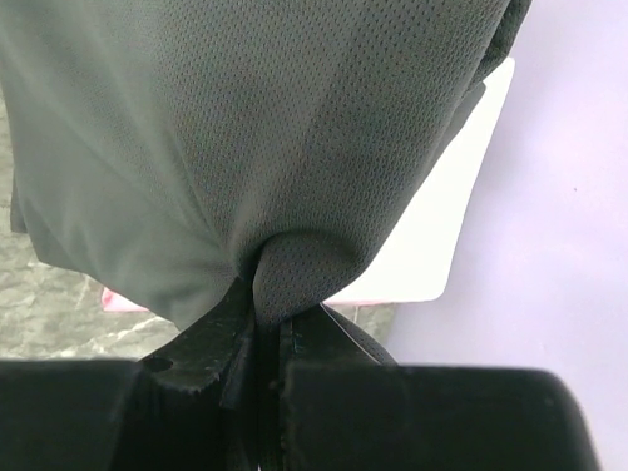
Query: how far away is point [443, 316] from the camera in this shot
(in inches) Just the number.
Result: 18.2
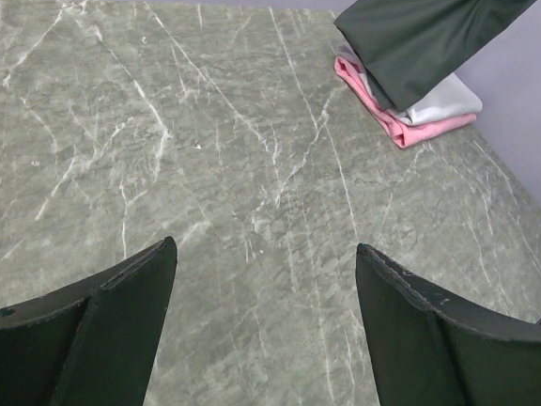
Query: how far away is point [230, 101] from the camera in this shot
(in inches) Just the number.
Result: 21.1
